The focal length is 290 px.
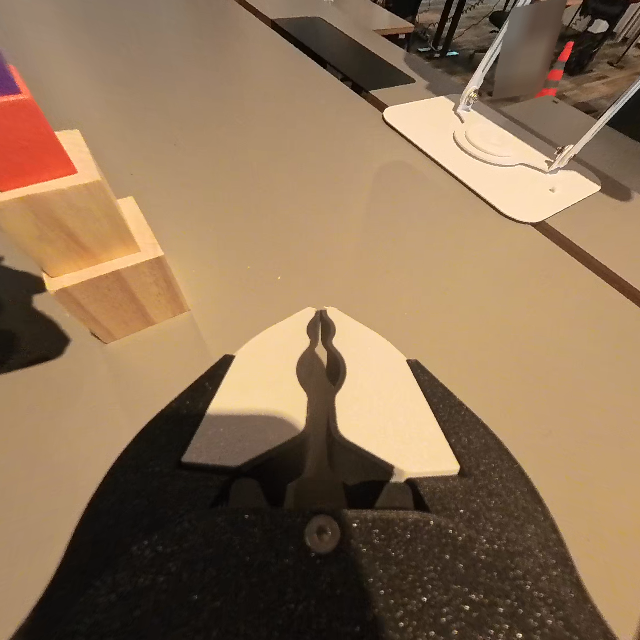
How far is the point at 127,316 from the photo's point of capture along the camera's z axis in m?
0.164

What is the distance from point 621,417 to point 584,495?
65mm

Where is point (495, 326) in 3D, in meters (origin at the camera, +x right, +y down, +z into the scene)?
(0.128, 0.004, 0.214)

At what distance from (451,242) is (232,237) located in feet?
0.603

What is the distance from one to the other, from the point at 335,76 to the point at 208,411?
1.649 ft

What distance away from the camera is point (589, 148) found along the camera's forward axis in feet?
4.689

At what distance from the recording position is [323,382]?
175mm

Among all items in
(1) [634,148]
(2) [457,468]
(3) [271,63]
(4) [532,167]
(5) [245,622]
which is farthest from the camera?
(1) [634,148]

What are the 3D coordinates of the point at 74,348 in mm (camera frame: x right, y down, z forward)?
(-141, 16, 168)

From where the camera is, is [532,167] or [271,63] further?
[271,63]

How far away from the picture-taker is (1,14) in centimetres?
38.0

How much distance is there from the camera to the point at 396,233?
254 mm

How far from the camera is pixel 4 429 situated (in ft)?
0.467

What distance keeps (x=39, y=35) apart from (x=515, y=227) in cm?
58.8

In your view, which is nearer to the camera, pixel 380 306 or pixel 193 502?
pixel 193 502

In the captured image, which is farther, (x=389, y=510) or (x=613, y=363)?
(x=613, y=363)

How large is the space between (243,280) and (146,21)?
487 mm

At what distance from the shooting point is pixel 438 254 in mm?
247

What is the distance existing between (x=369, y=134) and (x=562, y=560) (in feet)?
1.249

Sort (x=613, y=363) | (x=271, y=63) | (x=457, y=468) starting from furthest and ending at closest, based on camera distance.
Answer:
(x=271, y=63), (x=613, y=363), (x=457, y=468)

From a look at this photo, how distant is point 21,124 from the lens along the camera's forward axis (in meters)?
0.097

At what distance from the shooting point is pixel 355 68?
428 mm

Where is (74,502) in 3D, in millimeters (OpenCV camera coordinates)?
(-112, 83, 130)
